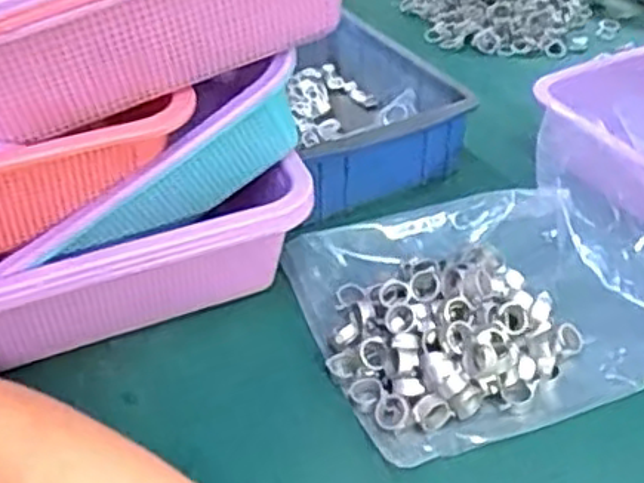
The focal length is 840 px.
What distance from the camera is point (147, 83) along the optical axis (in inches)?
18.35

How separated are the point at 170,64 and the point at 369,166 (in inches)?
8.94

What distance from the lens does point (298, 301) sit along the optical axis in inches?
23.34

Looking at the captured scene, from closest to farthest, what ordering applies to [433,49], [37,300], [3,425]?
1. [3,425]
2. [37,300]
3. [433,49]

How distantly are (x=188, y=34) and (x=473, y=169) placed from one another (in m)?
0.360

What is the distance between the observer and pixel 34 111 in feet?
1.463

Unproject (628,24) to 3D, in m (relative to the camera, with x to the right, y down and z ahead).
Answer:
(0.353, -0.250, 0.953)

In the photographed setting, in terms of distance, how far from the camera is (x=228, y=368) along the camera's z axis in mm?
542

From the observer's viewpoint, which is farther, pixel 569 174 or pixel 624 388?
pixel 569 174

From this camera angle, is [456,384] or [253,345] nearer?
[456,384]

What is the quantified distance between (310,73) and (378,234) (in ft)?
0.842

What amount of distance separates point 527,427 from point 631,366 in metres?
0.081

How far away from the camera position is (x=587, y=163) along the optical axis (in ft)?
1.988

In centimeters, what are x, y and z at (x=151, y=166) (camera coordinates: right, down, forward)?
(-9.7, -4.3, 48.8)

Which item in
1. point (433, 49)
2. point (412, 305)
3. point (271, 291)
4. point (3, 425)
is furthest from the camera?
point (433, 49)

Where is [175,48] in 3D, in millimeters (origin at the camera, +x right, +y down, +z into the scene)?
(-78, -103, 453)

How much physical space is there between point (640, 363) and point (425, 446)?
0.149 meters

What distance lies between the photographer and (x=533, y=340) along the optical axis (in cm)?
52.1

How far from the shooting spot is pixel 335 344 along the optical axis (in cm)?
54.4

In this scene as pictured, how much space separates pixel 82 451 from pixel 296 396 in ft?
0.742

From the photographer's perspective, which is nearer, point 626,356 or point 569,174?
point 626,356

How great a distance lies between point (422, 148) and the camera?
0.667 metres

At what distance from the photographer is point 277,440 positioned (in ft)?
1.618
